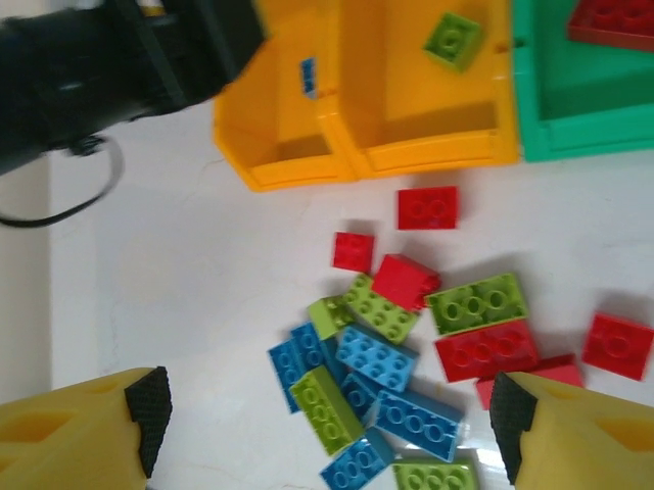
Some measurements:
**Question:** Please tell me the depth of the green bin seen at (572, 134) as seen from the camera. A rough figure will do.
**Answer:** 236mm.

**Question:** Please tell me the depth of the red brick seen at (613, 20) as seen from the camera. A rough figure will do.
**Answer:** 241mm.

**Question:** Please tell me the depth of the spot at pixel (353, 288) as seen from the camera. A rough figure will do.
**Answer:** 353mm.

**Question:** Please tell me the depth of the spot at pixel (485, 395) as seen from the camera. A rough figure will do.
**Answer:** 271mm.

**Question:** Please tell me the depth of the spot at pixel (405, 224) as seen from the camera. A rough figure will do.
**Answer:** 317mm.

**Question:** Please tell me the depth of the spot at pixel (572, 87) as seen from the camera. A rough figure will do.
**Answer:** 268mm.

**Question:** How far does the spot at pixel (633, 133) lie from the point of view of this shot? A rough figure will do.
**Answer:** 224mm.

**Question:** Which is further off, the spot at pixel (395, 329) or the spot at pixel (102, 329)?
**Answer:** The spot at pixel (102, 329).

